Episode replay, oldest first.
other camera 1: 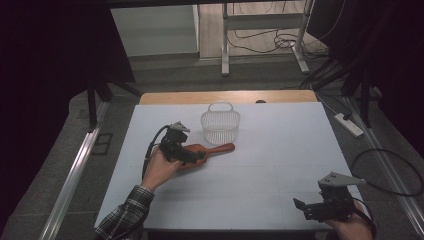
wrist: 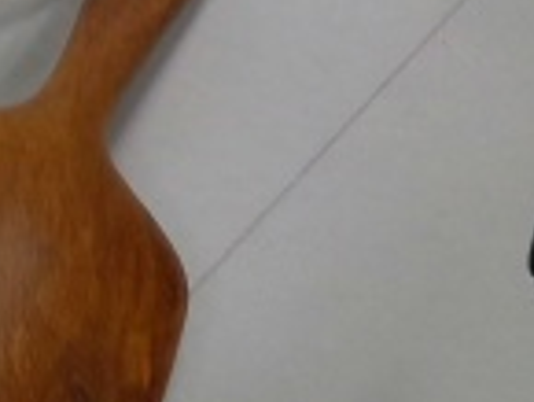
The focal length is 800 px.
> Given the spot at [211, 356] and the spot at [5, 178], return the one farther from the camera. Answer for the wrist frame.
spot at [211, 356]
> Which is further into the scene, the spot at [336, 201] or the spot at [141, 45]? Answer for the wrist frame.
spot at [336, 201]
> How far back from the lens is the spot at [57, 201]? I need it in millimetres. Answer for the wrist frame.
153
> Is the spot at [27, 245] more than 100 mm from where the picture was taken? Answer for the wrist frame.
Yes
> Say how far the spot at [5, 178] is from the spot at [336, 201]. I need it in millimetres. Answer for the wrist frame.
100
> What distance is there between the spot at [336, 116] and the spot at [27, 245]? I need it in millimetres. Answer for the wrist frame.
112
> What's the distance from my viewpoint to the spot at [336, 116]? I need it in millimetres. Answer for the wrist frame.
233
